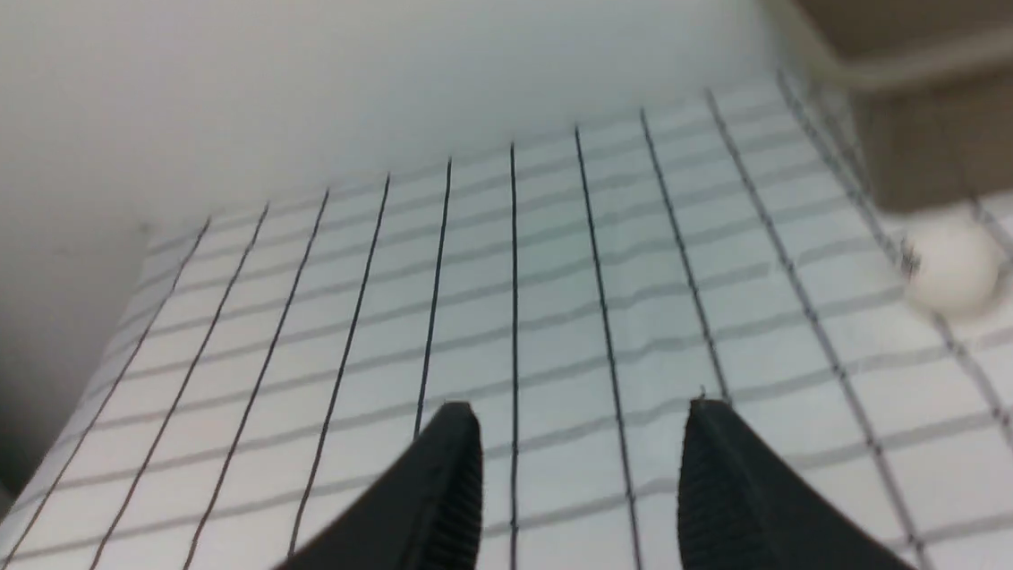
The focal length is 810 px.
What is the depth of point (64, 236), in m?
0.642
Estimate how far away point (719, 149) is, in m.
0.562
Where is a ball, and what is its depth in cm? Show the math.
Position in the image: (951, 255)
Edge pixels: (950, 220), (950, 316)
Size in pixels = 316 - 220 = 96 px
Real size ~ 4.5 cm
Distance from the camera = focal length * real size / size in pixels = 810 * 4.5 / 96 = 38.0 cm
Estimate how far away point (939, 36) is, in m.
0.537
